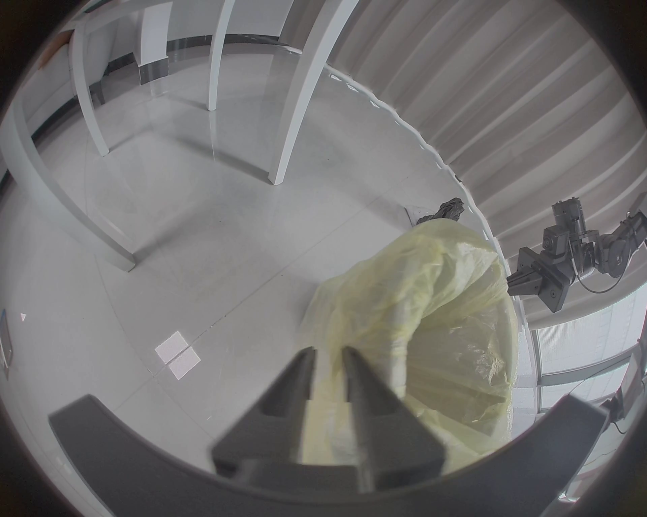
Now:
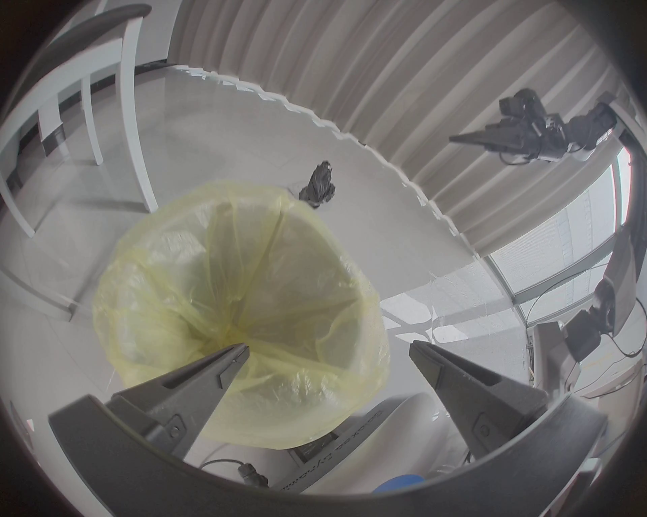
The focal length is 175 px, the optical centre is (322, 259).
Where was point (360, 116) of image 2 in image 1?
[464, 153]
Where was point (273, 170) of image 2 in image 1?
[391, 185]
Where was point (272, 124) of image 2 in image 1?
[387, 135]
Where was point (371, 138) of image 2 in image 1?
[468, 176]
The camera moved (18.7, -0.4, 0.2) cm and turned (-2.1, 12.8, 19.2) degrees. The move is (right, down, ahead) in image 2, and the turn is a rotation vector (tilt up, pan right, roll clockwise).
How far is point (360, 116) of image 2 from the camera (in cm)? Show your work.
Same point in image 1: (464, 153)
Lens distortion: too large to triangulate
Estimated depth: about 92.2 cm
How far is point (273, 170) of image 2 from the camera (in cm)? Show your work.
Same point in image 1: (391, 185)
Lens distortion: too large to triangulate
Estimated depth: about 56.6 cm
